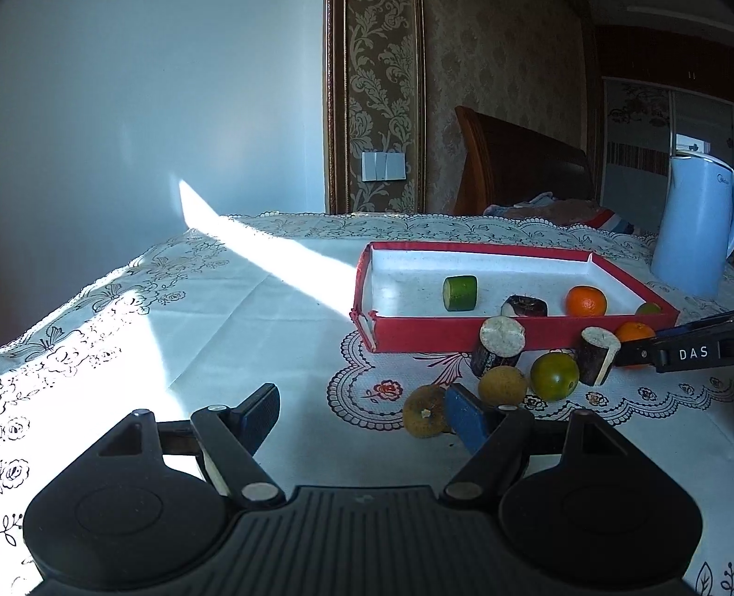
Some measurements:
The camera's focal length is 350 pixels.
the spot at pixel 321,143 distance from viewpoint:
873 millimetres
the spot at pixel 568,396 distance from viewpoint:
203 millimetres
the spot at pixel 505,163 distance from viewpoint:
1347 millimetres
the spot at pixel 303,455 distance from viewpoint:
165 millimetres
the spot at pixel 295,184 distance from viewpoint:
923 millimetres
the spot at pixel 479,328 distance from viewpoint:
238 millimetres
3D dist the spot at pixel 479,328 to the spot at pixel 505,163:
1368 millimetres
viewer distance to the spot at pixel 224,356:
246 millimetres
